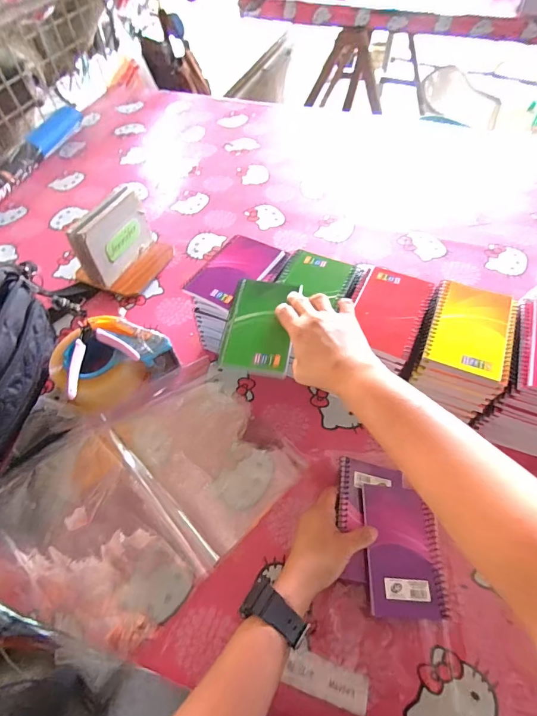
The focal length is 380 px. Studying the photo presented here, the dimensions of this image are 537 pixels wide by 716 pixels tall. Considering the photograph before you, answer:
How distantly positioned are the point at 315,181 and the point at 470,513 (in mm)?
773

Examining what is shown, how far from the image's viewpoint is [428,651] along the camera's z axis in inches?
15.22

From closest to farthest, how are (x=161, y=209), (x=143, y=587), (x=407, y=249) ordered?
1. (x=143, y=587)
2. (x=407, y=249)
3. (x=161, y=209)

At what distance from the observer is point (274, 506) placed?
1.552 feet

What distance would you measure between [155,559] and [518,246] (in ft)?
2.599

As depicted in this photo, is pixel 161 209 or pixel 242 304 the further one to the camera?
pixel 161 209

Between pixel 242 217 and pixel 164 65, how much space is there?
2.768ft

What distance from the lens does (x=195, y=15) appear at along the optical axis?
4.690 feet

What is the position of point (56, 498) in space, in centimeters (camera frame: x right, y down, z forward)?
(-26.4, 17.6, 47.5)

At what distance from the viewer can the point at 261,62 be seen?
1.974 metres

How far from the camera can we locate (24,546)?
453mm

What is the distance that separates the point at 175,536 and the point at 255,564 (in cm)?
10.1

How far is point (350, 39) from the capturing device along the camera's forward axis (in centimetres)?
163.0

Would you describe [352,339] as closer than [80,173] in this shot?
Yes

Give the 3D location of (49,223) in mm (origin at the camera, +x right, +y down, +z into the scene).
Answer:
(-455, -280, 791)

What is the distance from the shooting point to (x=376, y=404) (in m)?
0.330

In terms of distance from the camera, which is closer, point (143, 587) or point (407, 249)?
point (143, 587)

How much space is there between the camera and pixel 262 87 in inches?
80.20

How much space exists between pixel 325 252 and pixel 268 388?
12.17 inches

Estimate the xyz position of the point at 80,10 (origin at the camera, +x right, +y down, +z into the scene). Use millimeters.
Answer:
(-518, -955, 1046)

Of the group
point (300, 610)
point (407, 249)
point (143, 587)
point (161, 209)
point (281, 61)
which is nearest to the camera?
point (300, 610)

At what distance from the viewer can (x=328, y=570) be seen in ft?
1.225

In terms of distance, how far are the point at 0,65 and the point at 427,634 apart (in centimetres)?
132.7
